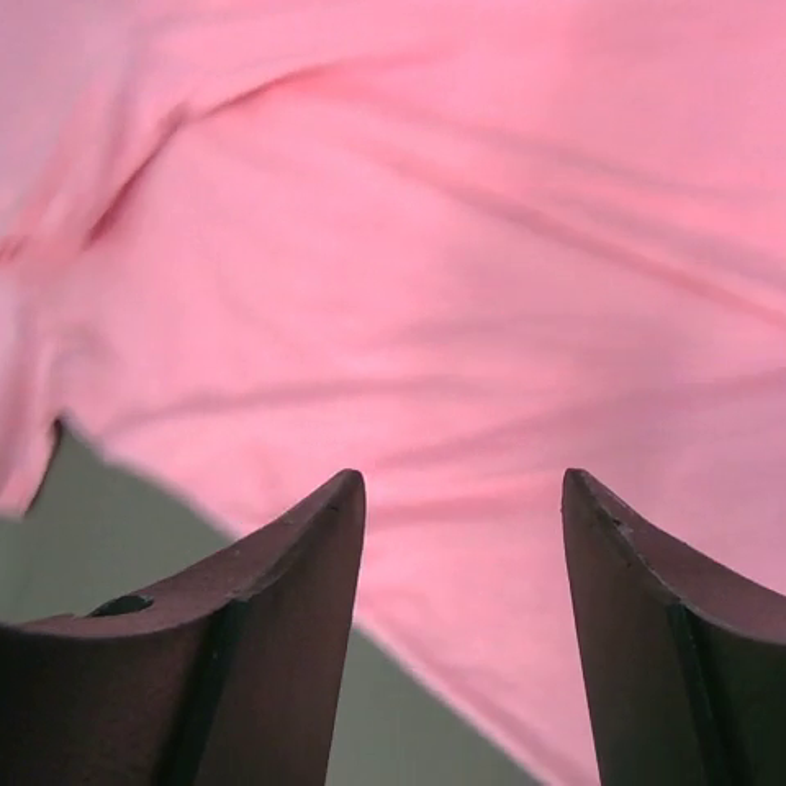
Robot, how far forward along the gripper's pointing direction is the cloth at [457, 249] from your fingertips?
(1) 7.0 cm (2) 13.5 cm
(2)
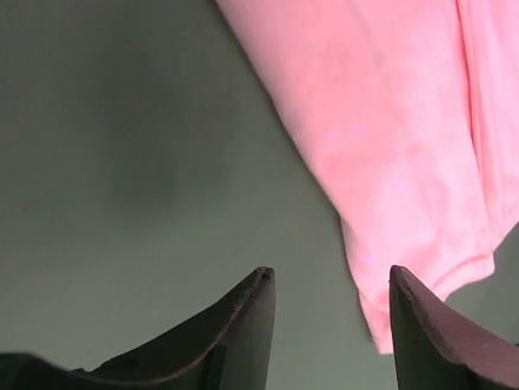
Robot, how far forward along the gripper's pointing direction is the cloth at [427, 64] from your fingertips?
(1) 9.8 cm (2) 5.7 cm
(1)
